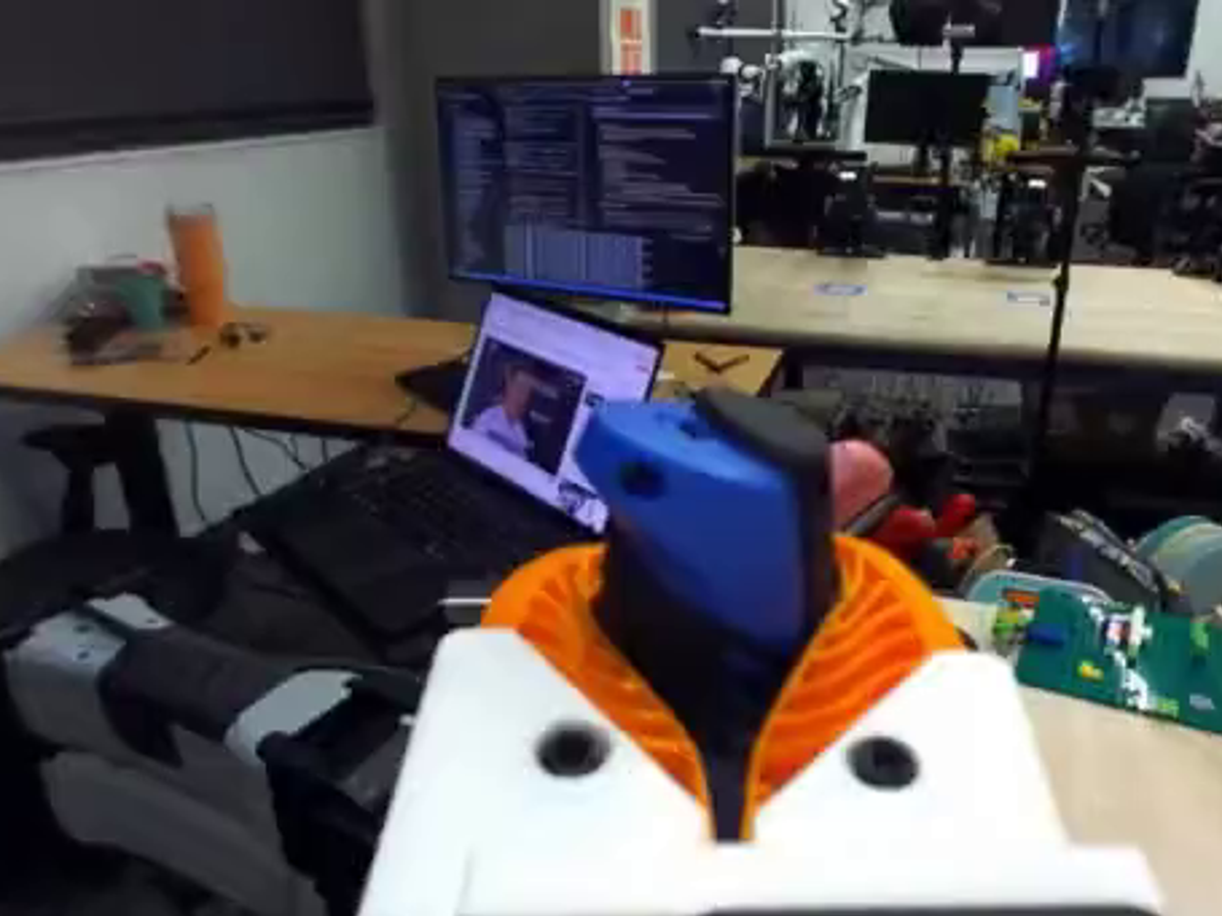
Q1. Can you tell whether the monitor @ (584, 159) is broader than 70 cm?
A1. no

